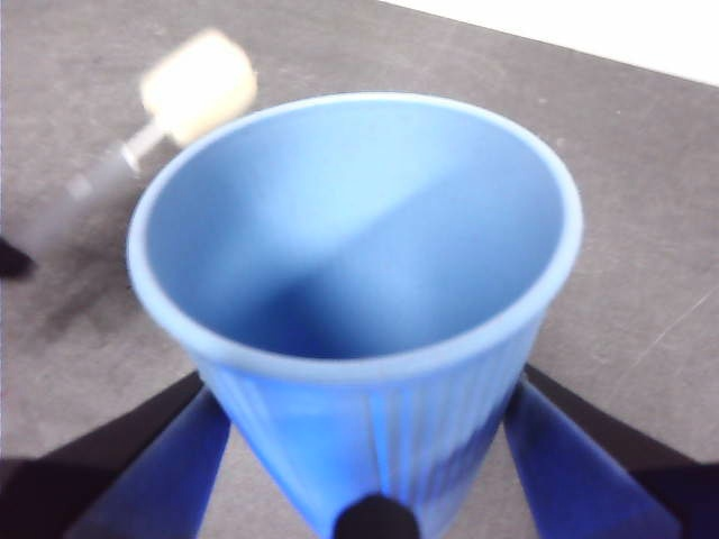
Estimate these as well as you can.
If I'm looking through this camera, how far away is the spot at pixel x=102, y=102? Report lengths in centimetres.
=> Depth: 52.3 centimetres.
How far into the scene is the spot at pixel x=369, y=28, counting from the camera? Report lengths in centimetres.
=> The camera is 64.4 centimetres from the spot at pixel x=369, y=28.
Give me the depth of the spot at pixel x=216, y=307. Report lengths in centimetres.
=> Depth: 11.1 centimetres.
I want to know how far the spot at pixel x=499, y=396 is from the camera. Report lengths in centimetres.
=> The depth is 8.5 centimetres.
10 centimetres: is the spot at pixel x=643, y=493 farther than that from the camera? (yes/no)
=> no
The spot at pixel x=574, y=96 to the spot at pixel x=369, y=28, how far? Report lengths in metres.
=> I'd say 0.265 metres.
